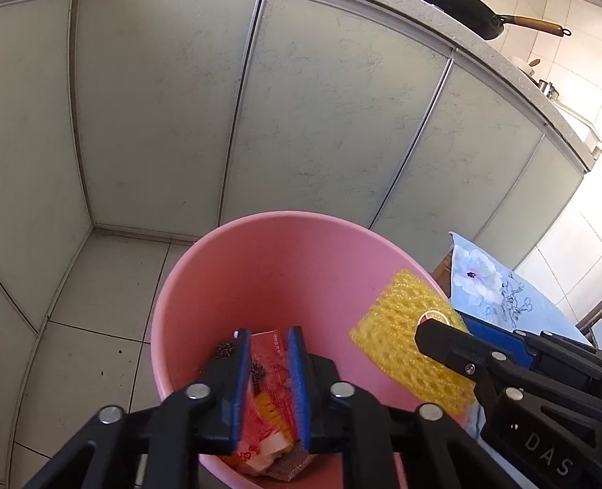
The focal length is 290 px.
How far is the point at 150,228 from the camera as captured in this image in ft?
2.318

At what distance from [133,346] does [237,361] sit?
591 millimetres

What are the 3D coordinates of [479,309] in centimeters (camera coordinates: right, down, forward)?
(17.3, 5.8, 23.3)

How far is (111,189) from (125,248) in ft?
0.600

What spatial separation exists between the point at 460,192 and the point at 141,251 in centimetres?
89.8

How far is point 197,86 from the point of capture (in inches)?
18.64

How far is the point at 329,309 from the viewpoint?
300 millimetres

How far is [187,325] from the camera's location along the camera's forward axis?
175 millimetres

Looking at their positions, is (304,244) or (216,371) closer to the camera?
(216,371)

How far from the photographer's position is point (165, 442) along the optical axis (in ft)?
0.166

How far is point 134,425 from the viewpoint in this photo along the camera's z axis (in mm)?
59

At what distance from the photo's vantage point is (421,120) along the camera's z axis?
1.835 ft

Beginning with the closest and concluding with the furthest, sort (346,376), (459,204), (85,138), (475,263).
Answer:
1. (475,263)
2. (346,376)
3. (85,138)
4. (459,204)

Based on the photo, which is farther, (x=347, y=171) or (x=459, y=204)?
(x=459, y=204)

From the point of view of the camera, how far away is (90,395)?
0.420 meters

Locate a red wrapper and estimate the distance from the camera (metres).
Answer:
[269,370], 0.291 metres

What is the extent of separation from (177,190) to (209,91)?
0.850ft

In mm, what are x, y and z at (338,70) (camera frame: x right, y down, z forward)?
(80, -334, 482)
